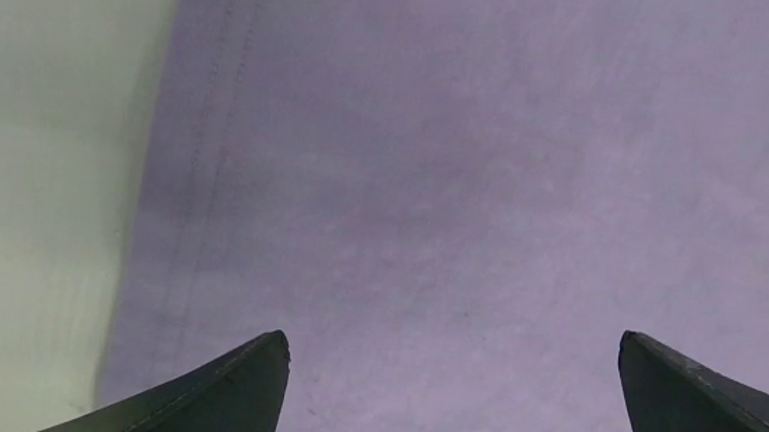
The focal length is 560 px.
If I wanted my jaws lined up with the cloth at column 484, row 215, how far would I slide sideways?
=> Right by 1.1cm.
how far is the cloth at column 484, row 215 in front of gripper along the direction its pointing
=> About 5.9cm.
